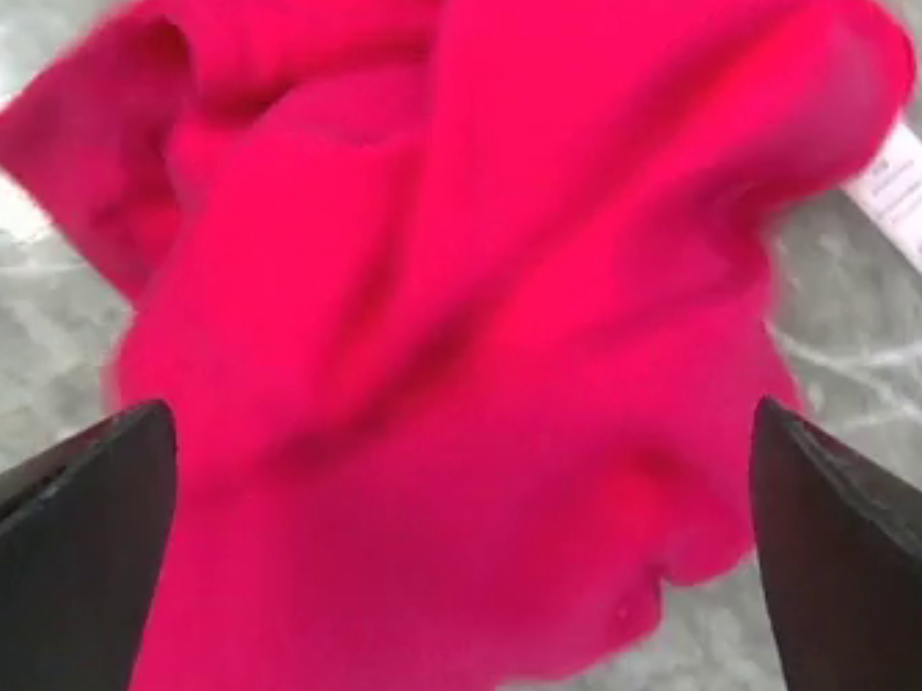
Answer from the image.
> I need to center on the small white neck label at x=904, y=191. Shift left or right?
right
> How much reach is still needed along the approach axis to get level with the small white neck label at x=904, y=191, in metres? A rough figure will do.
0.17 metres
